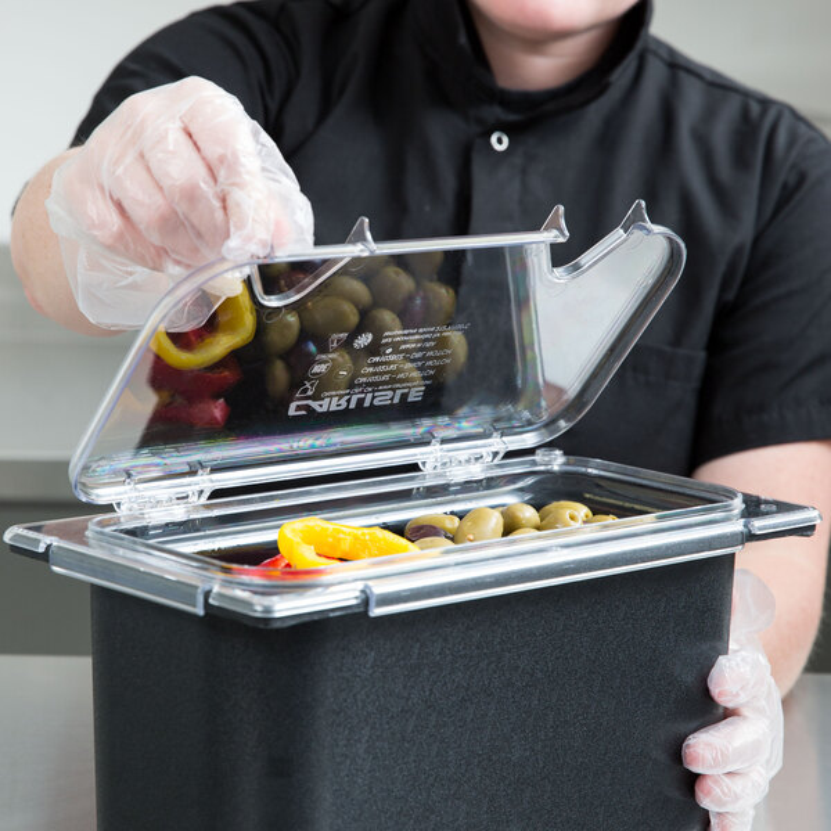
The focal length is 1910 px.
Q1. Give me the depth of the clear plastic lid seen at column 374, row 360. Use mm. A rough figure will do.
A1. 884

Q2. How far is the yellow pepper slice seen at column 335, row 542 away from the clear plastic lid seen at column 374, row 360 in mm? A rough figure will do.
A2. 91

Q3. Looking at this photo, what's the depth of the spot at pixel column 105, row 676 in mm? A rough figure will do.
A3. 801

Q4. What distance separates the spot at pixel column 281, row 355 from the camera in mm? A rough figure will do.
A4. 851

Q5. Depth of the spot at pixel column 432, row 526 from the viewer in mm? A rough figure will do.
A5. 887

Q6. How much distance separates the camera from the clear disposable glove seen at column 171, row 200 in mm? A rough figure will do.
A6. 870

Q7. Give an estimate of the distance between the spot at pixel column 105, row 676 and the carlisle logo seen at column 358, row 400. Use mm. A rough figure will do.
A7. 183

